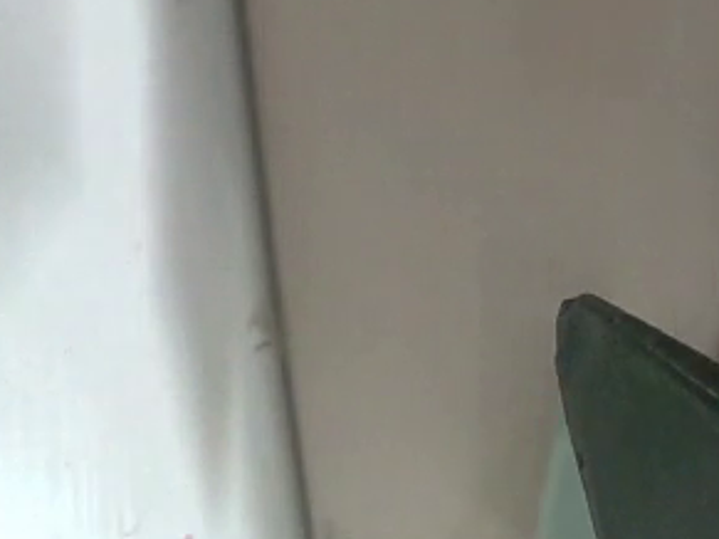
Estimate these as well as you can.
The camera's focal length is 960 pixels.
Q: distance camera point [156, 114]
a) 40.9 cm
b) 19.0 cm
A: b)
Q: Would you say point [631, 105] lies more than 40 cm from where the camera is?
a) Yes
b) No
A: b)
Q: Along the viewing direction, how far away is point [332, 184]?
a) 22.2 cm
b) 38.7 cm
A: a)
